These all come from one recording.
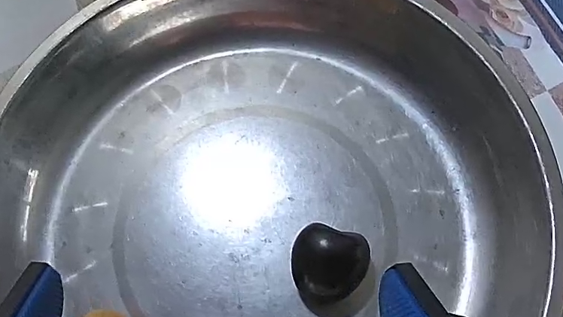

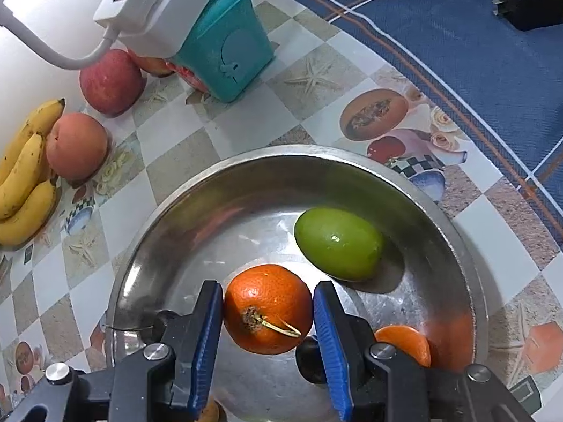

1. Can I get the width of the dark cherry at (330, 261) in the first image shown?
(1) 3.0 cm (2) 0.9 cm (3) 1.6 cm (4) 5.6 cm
1
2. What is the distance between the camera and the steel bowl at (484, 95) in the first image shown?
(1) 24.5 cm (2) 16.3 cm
2
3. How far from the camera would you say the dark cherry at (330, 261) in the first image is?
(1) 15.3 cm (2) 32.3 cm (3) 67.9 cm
1
